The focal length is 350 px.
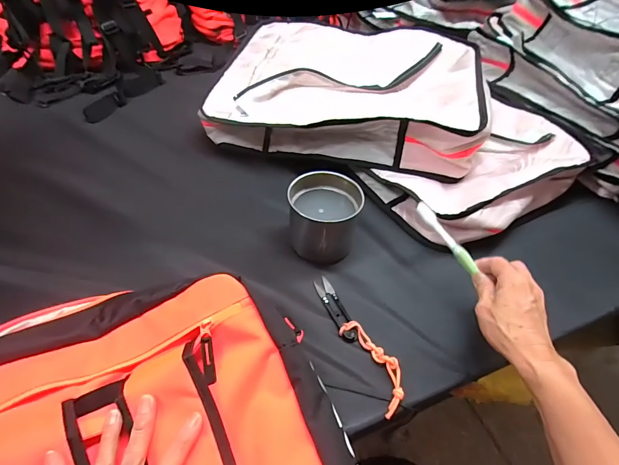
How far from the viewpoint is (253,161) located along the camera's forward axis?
0.671 metres

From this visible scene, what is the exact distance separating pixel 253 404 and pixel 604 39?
814mm

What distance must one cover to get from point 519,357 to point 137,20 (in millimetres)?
1003

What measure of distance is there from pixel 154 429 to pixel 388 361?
25.0cm

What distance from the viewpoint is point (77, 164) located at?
1.994 ft

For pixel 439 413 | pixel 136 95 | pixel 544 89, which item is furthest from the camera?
pixel 439 413

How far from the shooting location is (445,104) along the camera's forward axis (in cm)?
63.0

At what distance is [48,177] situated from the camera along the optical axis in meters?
0.574

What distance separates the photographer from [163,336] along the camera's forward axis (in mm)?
385

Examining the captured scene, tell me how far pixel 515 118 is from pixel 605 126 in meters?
0.146

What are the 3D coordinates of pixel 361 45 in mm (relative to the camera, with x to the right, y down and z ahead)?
(111, -398, 754)

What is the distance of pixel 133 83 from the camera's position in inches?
32.96

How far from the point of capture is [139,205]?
1.919 feet

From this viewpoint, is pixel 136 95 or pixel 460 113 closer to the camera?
pixel 460 113

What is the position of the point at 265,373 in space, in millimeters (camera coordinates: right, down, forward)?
(-47, 148, 374)

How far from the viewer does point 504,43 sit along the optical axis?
729mm

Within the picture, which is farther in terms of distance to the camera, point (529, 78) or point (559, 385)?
point (529, 78)

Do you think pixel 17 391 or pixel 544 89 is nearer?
pixel 17 391

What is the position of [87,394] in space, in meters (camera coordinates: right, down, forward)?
(-0.222, 0.161, 0.354)

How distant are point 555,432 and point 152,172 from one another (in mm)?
662

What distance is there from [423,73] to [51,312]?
0.733 metres

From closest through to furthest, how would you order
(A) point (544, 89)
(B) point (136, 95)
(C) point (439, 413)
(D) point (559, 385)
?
(D) point (559, 385) → (A) point (544, 89) → (B) point (136, 95) → (C) point (439, 413)

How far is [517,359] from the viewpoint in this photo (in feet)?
1.117
